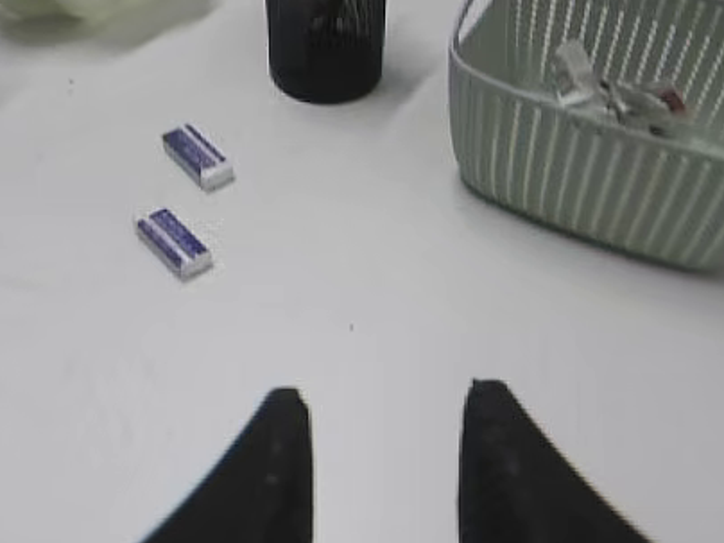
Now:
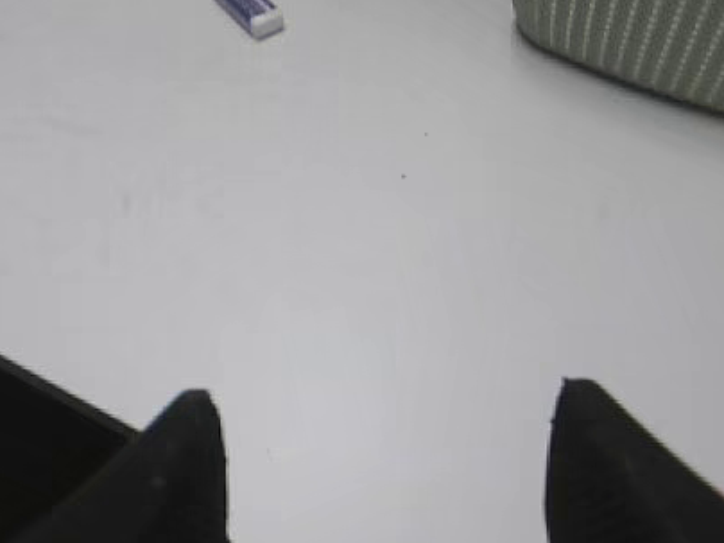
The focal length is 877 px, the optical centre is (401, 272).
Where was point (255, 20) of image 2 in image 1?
[205, 173]
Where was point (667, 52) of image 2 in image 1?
[602, 206]
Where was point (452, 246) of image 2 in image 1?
[397, 403]
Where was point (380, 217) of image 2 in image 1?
[326, 374]
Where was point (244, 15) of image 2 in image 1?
[195, 167]
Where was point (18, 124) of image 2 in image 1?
out of view
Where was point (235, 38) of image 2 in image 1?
[186, 191]
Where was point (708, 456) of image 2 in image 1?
out of view
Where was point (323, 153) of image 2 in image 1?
[270, 307]
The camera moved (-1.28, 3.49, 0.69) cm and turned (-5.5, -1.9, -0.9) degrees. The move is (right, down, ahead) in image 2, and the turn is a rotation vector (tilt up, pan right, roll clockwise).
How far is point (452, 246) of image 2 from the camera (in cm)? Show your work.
In image 1: (397, 403)
Lens distortion: small
Without the rotation = (397, 403) rotated by (5.5, 1.9, 0.9) degrees = (425, 318)
Shift in y = 318 − 246 = 72 px
Pixels from centre = 318 − 272 = 46 px
Depth = (focal length × move down − pixels from centre × move ahead) / shift = (877 × 3.49 − 46 × 0.69) / 72 = (3060.73 − 31.74) / 72 = 3028.99 / 72 = 42.1 cm
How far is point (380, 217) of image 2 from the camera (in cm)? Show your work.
In image 1: (326, 374)
Lens distortion: small
Without the rotation = (326, 374) rotated by (5.5, 1.9, 0.9) degrees = (355, 288)
Shift in y = 288 − 217 = 71 px
Pixels from centre = 288 − 272 = 16 px
Depth = (focal length × move down − pixels from centre × move ahead) / shift = (877 × 3.49 − 16 × 0.69) / 71 = (3060.73 − 11.04) / 71 = 3049.69 / 71 = 43.0 cm
